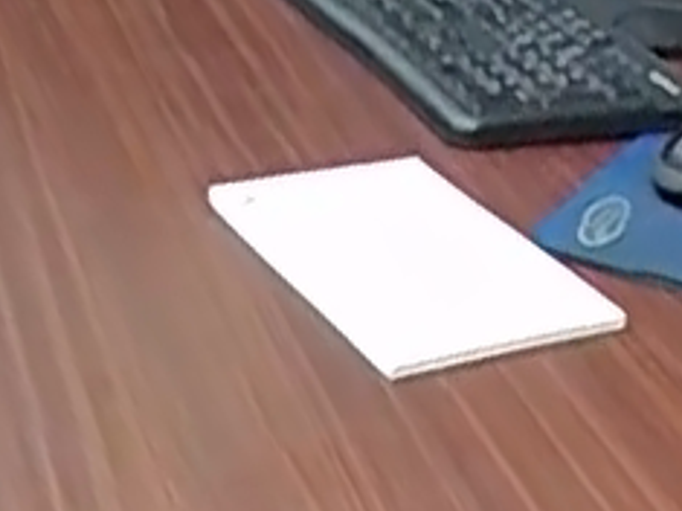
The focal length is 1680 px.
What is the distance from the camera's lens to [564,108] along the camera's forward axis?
870 mm

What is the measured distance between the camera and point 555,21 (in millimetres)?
975

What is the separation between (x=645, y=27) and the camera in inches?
41.31

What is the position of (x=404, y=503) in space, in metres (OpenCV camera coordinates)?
(0.020, 0.076, 0.515)

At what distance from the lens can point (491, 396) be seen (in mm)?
642

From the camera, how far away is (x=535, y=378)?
648 millimetres

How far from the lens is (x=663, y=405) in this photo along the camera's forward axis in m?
0.641

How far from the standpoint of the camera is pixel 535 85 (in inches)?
34.62

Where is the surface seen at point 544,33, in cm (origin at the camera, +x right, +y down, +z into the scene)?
(11.7, -12.9, 96.9)

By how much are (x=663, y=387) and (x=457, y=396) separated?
8.2 centimetres

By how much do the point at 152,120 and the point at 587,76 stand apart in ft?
0.772

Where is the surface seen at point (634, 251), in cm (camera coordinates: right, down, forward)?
(13.0, -0.2, 74.0)

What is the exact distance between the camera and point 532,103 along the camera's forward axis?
850 mm

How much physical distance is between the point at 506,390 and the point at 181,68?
0.341 metres

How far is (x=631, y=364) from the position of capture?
0.655 meters
